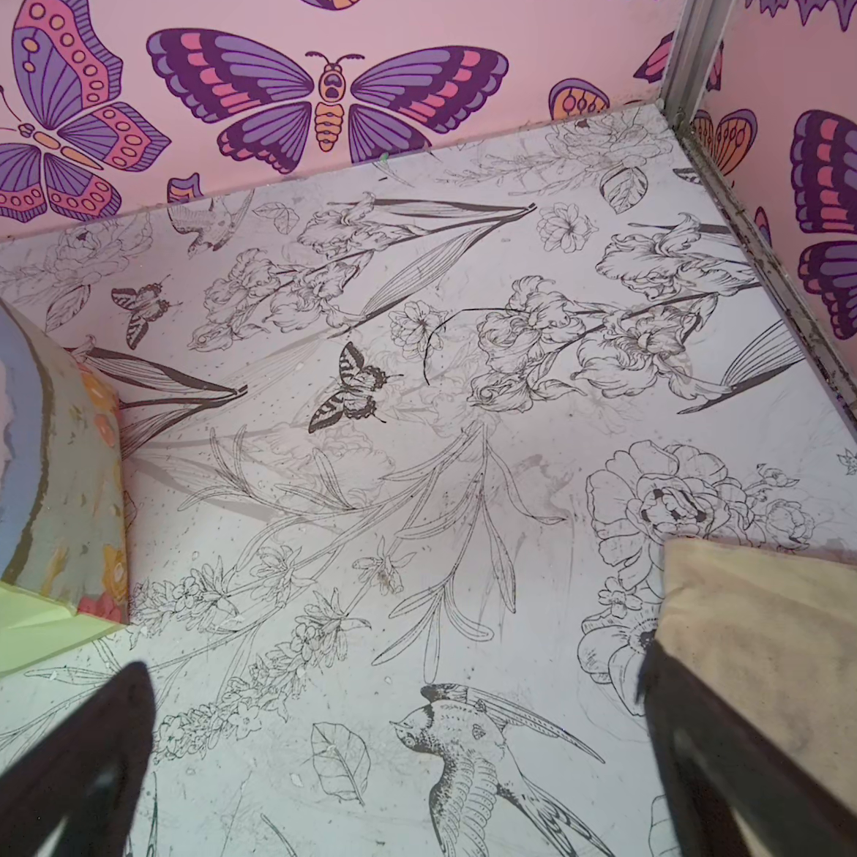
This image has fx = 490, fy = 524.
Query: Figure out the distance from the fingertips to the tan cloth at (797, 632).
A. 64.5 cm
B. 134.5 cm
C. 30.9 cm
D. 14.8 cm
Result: C
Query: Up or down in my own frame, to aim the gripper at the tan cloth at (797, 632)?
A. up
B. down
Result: B
